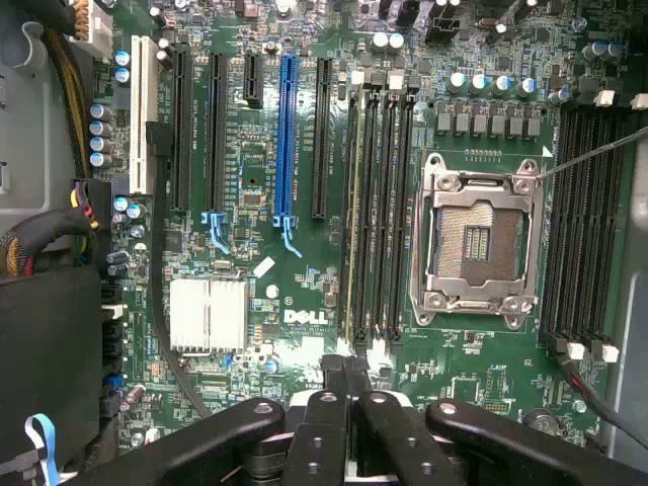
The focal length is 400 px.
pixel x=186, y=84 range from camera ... 232 millimetres.
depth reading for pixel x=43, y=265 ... 206 millimetres.
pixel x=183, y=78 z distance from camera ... 232 millimetres.
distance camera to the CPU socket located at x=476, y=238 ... 238 millimetres.
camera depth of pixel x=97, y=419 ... 220 millimetres.
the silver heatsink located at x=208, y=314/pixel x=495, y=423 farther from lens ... The silver heatsink located at x=208, y=314.
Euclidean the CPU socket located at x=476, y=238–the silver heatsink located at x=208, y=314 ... 167 millimetres.
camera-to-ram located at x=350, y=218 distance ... 238 millimetres.
